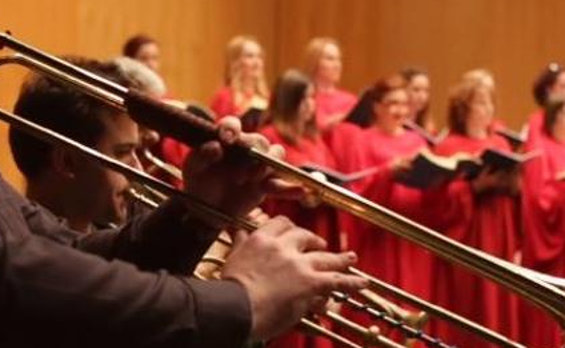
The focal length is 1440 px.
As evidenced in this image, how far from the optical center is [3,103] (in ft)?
20.5

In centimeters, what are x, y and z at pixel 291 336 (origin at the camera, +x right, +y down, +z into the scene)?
(4, 72, 640)

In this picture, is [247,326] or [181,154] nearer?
[247,326]

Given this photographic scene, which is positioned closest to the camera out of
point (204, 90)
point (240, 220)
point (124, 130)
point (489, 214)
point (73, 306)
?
point (73, 306)

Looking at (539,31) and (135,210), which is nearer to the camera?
(135,210)

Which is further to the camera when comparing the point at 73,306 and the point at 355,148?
the point at 355,148

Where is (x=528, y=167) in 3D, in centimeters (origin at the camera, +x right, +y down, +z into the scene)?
(126, -3, 736)

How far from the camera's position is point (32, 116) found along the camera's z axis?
2.79 metres

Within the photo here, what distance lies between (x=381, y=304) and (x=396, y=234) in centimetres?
65

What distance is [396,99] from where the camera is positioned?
716 cm

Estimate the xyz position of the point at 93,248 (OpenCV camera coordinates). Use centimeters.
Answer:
(-27, 11, 204)

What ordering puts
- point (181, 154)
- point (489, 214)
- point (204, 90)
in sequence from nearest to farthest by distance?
1. point (181, 154)
2. point (489, 214)
3. point (204, 90)

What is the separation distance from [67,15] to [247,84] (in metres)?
0.96

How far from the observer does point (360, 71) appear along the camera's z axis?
11.0 meters

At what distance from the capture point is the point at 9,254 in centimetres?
150

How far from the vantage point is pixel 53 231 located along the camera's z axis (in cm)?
206

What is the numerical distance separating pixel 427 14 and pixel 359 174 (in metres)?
5.02

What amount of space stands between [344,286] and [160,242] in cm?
34

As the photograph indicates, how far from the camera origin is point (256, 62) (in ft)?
24.2

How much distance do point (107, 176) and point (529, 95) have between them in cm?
869

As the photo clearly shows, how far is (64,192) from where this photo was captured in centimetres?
272

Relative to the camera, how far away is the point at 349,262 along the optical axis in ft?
5.50

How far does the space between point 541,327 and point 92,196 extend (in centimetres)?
473
